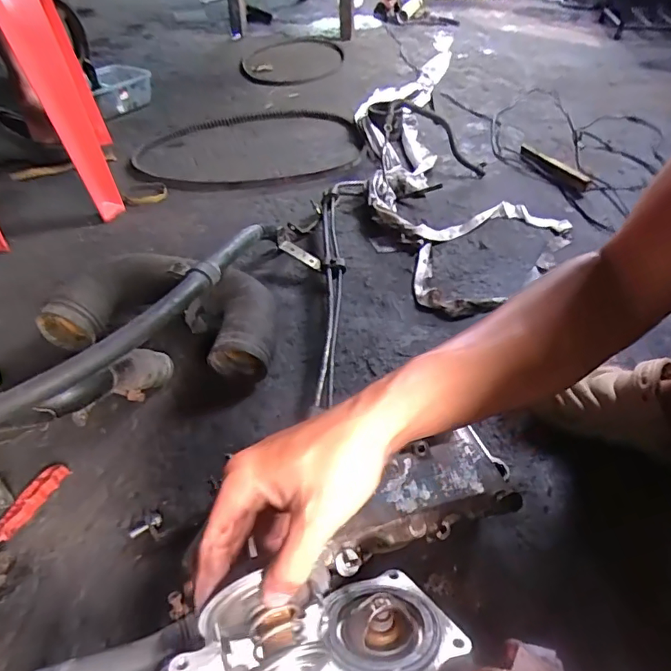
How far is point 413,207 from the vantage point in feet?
3.393

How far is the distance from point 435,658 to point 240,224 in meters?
0.907

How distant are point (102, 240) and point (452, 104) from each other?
1.120m

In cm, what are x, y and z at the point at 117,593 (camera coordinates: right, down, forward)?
(-21.7, 25.9, 49.6)

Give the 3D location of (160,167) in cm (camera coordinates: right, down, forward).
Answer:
(-43.5, -42.0, 130.2)

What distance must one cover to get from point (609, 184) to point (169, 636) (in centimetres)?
117.9

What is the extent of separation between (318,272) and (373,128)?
626mm

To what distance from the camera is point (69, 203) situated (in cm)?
111.0

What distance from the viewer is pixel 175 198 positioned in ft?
3.669

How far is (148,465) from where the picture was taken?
1.964 feet

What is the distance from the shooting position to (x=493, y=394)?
31.6cm

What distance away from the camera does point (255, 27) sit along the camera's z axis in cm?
230.6

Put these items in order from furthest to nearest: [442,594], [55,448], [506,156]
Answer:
1. [506,156]
2. [55,448]
3. [442,594]

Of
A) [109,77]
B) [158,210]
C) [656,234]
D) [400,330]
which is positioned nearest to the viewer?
[656,234]

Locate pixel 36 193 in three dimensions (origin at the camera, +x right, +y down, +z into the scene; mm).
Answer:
(-654, -311, 1161)

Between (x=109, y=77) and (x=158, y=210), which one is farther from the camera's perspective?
(x=109, y=77)

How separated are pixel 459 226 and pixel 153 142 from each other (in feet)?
2.888

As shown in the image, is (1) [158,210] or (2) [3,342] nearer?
(2) [3,342]

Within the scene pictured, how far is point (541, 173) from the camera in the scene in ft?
3.750

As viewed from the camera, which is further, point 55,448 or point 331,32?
point 331,32

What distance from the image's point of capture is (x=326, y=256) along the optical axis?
0.872 metres

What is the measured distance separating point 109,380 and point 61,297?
0.635 feet

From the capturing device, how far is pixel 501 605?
0.458 metres
